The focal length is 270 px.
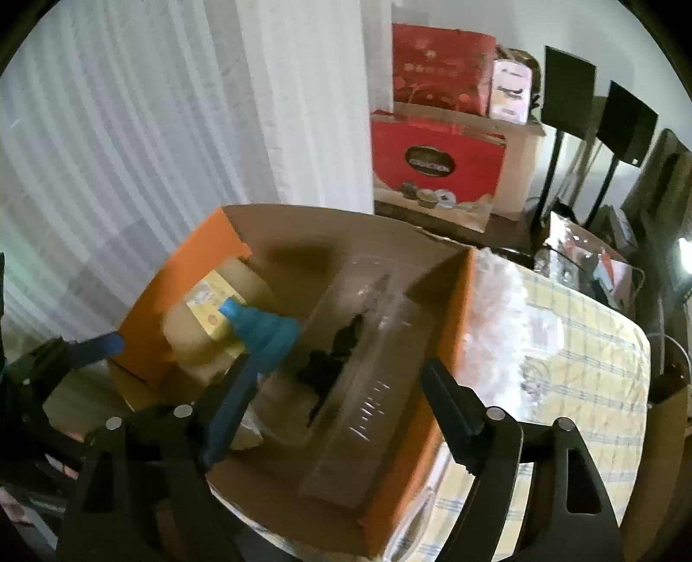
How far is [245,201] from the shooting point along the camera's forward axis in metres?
0.396

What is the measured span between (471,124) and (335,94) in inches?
12.85

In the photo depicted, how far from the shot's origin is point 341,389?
0.750 feet

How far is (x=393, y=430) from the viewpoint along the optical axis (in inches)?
7.84

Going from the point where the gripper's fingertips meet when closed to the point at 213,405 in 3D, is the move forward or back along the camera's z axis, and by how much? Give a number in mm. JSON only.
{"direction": "back", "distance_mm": 57}

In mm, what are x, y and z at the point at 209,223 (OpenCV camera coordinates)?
(-160, -78, 295)

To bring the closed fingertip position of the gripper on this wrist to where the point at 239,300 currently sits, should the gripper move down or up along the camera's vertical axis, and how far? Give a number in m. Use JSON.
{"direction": "up", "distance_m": 0.023}

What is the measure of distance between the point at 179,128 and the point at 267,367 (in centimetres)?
33.9

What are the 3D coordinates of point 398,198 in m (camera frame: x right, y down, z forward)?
(0.151, -0.225, 0.644)

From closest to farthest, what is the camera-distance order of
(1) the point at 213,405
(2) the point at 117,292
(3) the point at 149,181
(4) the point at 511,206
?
(1) the point at 213,405
(3) the point at 149,181
(2) the point at 117,292
(4) the point at 511,206

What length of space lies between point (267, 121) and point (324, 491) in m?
0.409

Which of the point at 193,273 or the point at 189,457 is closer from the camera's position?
the point at 189,457

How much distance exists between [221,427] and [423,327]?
22.6cm

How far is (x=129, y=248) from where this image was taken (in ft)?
1.115

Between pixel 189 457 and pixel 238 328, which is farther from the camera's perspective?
pixel 238 328

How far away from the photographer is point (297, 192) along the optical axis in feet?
1.279

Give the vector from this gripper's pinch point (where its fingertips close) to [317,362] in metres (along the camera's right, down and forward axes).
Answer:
(-0.021, 0.033, 0.107)

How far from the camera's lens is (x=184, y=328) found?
23.5cm

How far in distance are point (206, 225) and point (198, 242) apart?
2.4 centimetres

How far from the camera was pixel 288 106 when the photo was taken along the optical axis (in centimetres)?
28.6

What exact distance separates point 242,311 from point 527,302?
0.318 metres

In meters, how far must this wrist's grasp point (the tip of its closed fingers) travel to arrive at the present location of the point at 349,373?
0.116

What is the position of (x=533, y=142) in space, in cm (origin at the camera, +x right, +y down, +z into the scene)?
(44.0, -32.6, 41.6)

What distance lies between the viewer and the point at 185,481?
0.137ft

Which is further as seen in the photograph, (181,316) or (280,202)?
(280,202)

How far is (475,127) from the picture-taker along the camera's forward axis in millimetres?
457

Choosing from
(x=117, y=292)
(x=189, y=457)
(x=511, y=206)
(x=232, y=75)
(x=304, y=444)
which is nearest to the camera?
(x=189, y=457)
